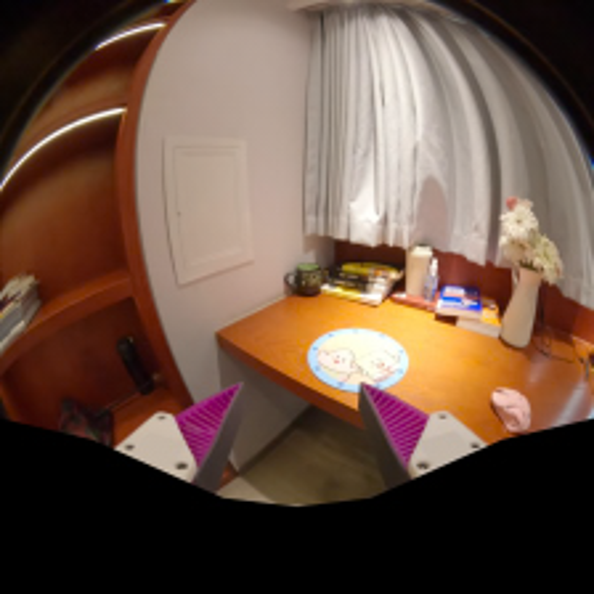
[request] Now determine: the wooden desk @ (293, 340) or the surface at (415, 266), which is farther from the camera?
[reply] I'd go with the surface at (415, 266).
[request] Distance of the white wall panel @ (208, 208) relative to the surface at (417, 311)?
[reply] approx 652 millimeters
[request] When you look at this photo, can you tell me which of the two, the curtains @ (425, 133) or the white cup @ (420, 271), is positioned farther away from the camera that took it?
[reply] The white cup is the more distant one.
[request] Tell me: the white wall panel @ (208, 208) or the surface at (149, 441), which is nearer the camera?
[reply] That's the surface at (149, 441).
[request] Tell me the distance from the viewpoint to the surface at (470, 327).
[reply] About 508 millimeters.
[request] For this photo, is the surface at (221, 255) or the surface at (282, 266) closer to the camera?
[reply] The surface at (221, 255) sits closer.
